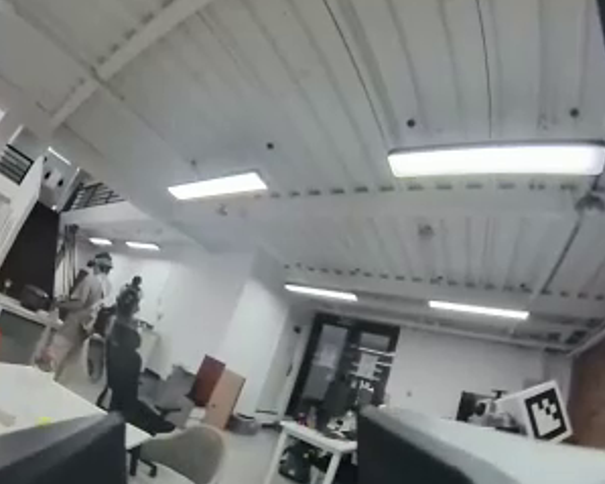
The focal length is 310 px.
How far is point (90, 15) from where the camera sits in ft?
5.292

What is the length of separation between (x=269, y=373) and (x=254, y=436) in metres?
1.212

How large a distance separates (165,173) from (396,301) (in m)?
3.960

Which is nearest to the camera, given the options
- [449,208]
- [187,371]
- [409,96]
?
[409,96]

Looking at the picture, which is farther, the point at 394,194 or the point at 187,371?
the point at 187,371

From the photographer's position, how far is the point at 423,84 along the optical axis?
1.743 m

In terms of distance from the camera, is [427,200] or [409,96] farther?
[427,200]

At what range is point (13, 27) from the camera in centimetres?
164.6

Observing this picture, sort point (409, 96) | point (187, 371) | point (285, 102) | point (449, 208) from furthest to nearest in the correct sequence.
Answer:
point (187, 371), point (449, 208), point (285, 102), point (409, 96)

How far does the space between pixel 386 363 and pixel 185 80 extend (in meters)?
5.302

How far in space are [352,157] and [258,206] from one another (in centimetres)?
132.9

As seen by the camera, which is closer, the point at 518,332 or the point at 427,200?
the point at 427,200

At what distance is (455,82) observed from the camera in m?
1.657

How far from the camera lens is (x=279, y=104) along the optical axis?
2191 mm

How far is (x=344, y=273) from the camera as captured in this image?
15.958 feet

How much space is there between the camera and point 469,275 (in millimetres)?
3669

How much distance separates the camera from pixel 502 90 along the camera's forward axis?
1.588 meters

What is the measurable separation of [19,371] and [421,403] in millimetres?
5539

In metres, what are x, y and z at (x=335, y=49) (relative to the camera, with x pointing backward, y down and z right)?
(-1.689, -1.138, 0.229)

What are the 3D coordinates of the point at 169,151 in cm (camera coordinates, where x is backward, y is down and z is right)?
(-307.7, -102.2, -142.8)

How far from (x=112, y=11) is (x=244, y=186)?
5.499 ft

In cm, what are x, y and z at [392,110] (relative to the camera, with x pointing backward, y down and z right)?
(-198.9, -87.5, 61.9)

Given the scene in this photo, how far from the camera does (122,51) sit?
1.715 metres
